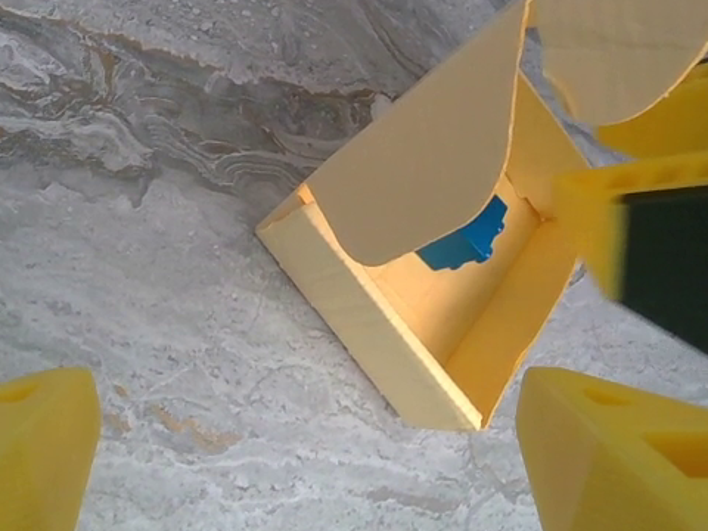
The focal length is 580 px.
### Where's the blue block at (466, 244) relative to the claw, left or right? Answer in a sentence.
The side of the gripper that the blue block at (466, 244) is on is the right.

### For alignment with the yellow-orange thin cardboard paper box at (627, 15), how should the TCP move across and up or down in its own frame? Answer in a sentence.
The alignment correction needed for the yellow-orange thin cardboard paper box at (627, 15) in the gripper's own frame is 5.4 cm to the right and 5.5 cm up.

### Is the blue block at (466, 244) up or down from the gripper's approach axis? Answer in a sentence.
In the gripper's own frame, the vertical direction toward the blue block at (466, 244) is down.

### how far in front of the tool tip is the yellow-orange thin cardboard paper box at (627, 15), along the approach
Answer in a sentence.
Moving straight along its axis, the tool tip reaches the level of the yellow-orange thin cardboard paper box at (627, 15) after 3.1 cm.

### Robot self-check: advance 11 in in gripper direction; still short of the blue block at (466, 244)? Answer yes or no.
no

